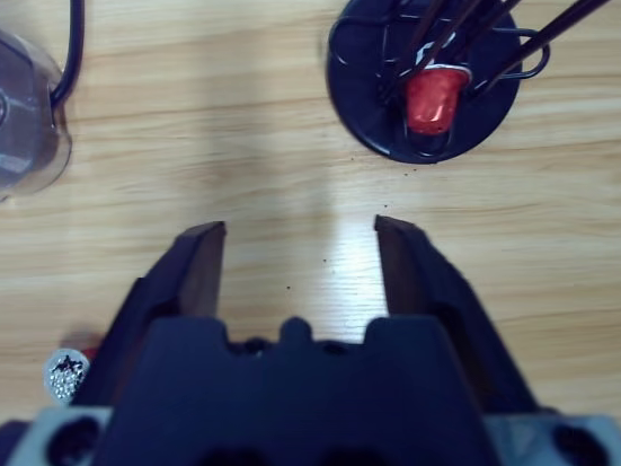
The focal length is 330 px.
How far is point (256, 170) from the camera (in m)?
0.206
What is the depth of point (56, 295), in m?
0.216
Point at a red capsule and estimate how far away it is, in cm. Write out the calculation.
Position in the image: (433, 102)
Edge pixels: (406, 87), (456, 108)
Span in pixels = sqrt((456 - 406)^2 + (108 - 87)^2) = 54 px
Real span: about 2.6 cm
Depth = focal length * real span / span in pixels = 330 * 2.6 / 54 = 15.9 cm
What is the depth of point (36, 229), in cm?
21.3
